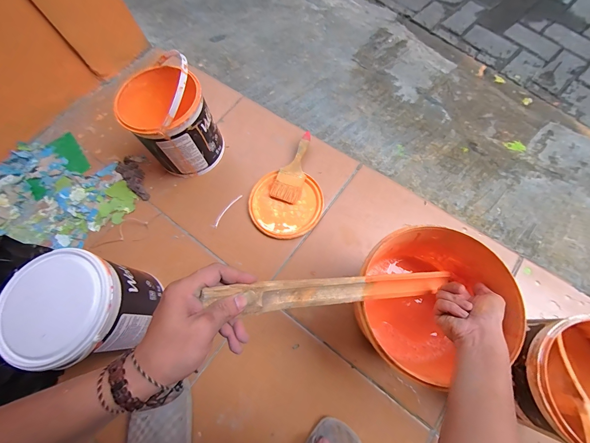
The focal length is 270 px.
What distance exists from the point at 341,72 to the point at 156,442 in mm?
1038

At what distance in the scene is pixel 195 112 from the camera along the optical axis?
57.2cm

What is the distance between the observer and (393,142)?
745 millimetres

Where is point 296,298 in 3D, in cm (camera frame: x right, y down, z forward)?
(0.1, 9.0, 32.1)

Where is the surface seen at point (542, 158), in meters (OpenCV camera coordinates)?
(0.705, -0.180, 0.780)

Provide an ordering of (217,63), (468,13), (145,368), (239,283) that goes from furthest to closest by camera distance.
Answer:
(468,13) > (217,63) > (239,283) > (145,368)

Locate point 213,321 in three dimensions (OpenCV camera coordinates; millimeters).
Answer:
(-71, 88, 240)

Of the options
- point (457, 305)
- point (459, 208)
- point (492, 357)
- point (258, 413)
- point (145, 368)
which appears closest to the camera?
point (145, 368)

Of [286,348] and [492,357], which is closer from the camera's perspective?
[492,357]

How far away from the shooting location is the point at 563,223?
2.138ft

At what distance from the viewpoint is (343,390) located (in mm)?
521

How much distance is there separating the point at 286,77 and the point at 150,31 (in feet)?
1.845

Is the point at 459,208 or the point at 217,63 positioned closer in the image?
the point at 459,208

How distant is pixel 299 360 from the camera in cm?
54.2

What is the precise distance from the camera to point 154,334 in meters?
0.226

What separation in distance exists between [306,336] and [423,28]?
53.26 inches

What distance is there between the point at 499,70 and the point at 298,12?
0.835 meters

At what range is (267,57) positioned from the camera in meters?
0.918

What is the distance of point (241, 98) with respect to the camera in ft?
2.612

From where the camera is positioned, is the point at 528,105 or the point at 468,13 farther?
the point at 468,13

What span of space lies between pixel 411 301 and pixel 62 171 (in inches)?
36.57

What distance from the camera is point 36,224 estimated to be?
698mm

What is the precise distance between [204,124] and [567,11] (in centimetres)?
162.9
